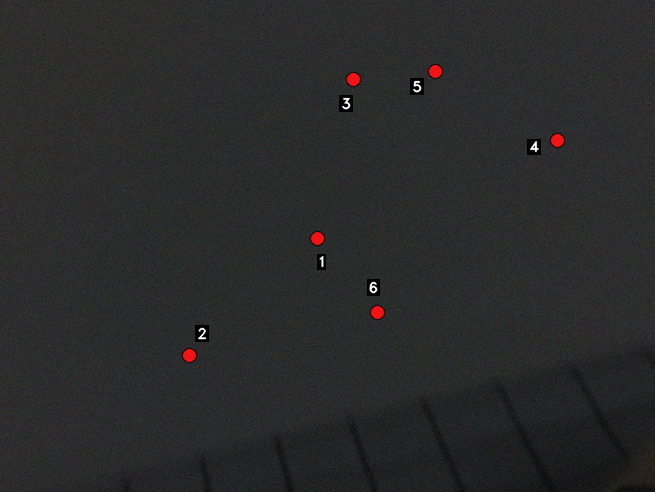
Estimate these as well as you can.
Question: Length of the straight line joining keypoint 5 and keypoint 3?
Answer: 0.043 m

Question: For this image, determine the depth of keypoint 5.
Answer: 0.530 m

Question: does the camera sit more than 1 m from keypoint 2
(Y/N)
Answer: N

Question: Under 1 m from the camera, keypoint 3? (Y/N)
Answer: Y

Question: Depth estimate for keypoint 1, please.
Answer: 0.568 m

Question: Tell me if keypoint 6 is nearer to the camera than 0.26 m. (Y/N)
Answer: N

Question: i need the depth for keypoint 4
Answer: 0.573 m

